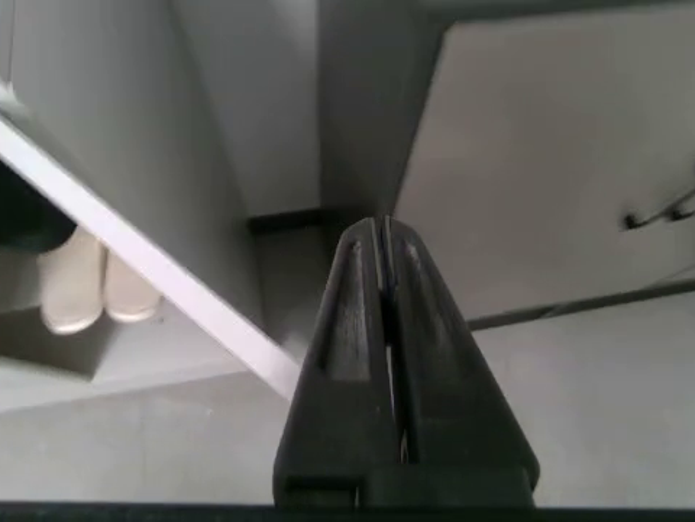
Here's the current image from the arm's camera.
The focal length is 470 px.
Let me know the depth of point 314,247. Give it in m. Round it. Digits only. 1.12
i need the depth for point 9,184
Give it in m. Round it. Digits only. 0.39
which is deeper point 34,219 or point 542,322 point 542,322
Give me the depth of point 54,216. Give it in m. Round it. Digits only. 0.40
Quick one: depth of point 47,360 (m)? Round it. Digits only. 0.75
